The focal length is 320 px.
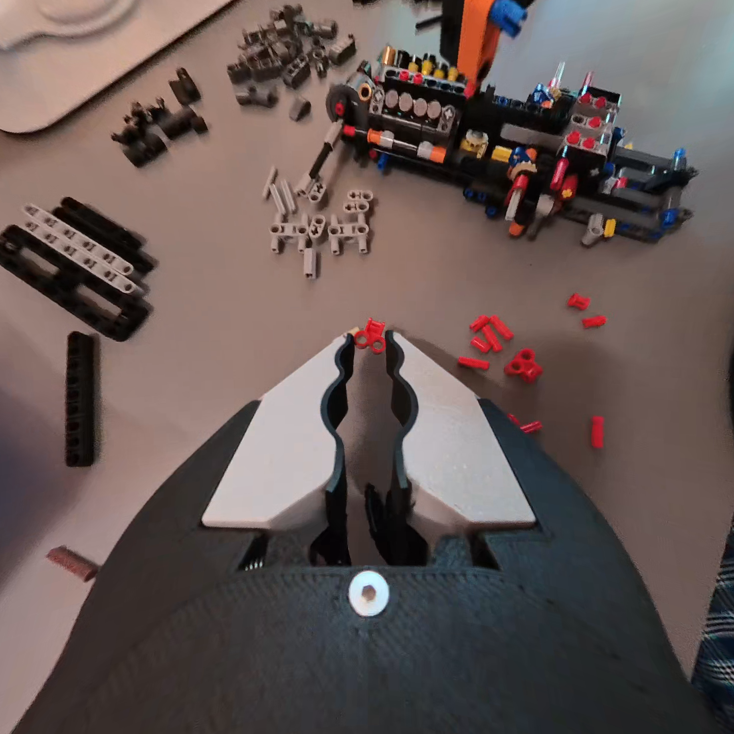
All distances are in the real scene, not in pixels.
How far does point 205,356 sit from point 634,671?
0.618ft

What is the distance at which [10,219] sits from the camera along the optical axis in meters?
0.206

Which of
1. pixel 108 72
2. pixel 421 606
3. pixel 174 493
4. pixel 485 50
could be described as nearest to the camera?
pixel 421 606

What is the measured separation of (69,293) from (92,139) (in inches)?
4.72

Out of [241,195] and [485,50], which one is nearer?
[485,50]

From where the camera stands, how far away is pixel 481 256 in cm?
18.7

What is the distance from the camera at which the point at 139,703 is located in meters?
0.039

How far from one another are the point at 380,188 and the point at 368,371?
12.0 centimetres

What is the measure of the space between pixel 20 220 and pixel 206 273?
0.129 m

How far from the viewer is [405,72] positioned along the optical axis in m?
0.180

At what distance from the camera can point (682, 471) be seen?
0.494ft

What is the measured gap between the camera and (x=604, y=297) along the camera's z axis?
0.177 metres

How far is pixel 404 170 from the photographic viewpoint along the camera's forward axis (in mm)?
207

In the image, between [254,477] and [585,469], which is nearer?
[254,477]

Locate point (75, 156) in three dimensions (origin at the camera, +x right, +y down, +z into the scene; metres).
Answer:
(-0.194, -0.140, 0.219)

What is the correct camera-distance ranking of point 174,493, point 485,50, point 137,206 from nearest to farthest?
point 174,493 < point 485,50 < point 137,206

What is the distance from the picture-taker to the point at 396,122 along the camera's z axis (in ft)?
0.598

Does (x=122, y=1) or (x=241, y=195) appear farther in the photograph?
(x=122, y=1)

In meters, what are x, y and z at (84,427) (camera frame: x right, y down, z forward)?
(-0.140, 0.030, 0.161)

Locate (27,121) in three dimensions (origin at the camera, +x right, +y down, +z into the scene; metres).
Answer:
(-0.229, -0.166, 0.224)

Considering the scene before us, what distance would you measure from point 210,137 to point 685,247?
30.3cm

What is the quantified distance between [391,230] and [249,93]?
139mm

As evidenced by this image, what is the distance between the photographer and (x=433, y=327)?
6.94 inches
